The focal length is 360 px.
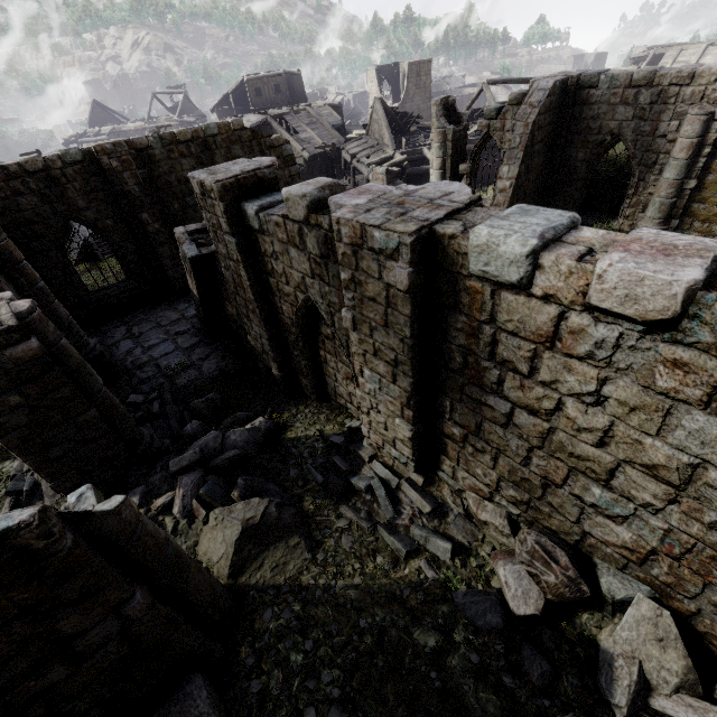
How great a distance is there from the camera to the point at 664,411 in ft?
9.78

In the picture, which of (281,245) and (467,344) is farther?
(281,245)

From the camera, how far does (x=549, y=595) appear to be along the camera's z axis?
430cm

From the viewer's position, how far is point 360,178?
33781mm

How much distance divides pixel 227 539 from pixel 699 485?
6019 millimetres

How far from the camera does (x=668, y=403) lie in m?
2.93

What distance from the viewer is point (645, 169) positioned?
43.1 ft

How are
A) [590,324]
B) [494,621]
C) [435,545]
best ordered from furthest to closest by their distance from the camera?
[435,545], [494,621], [590,324]

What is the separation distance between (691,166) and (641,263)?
47.1ft

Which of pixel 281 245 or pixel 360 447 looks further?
pixel 360 447

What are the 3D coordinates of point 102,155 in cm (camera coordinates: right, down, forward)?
(-919, -730, 1287)

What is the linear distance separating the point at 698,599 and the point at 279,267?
24.3ft

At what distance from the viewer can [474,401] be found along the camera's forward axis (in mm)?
4699

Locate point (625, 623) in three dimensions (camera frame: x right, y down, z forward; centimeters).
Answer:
(304, 301, 408)

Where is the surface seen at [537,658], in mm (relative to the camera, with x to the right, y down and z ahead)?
(2093, 3510, 4199)

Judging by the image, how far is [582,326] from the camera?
3.14 metres

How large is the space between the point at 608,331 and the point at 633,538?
2536 mm

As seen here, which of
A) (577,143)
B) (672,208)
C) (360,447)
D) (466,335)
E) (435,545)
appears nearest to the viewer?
(466,335)

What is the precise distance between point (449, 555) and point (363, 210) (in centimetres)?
506

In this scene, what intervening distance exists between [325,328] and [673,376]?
225 inches

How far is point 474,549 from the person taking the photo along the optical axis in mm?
5547

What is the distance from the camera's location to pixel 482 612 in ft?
15.5
